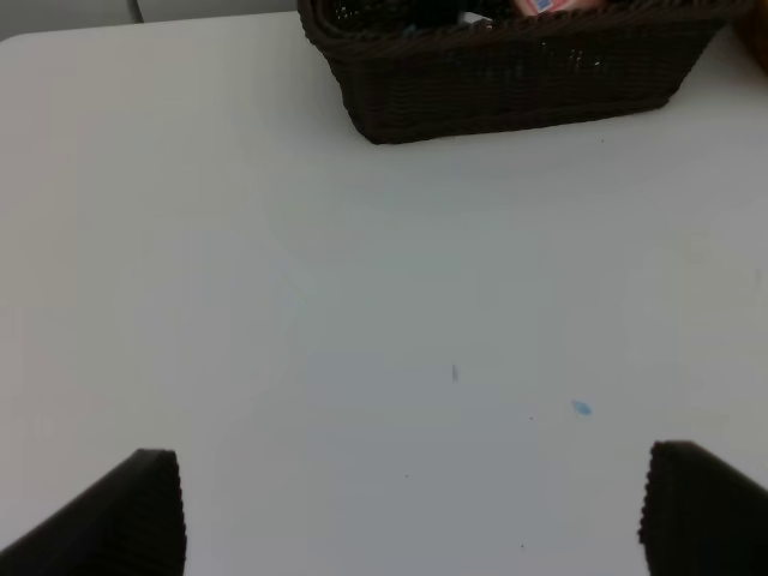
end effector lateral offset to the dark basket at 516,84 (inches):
right 3
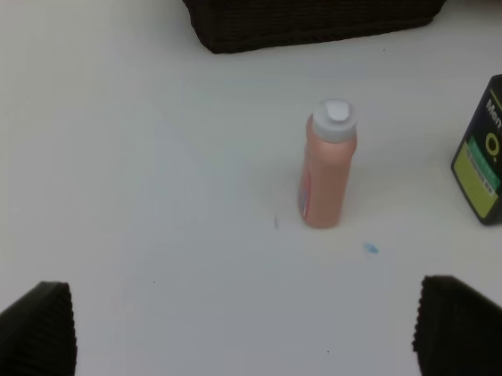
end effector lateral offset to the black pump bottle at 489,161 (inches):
right 7
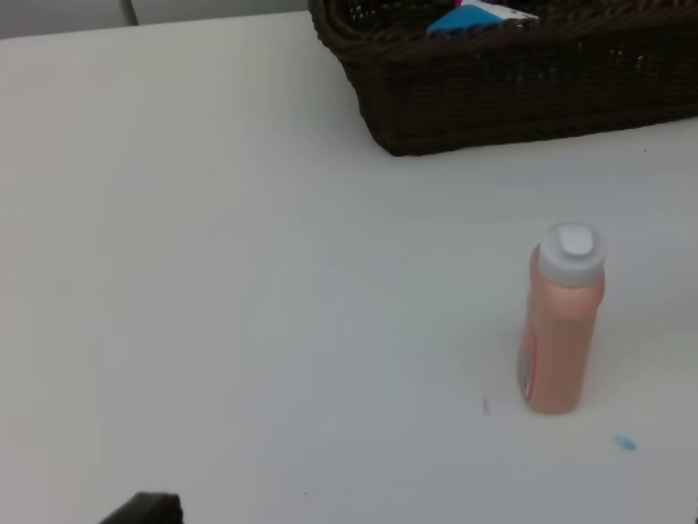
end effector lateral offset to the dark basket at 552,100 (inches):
right 3
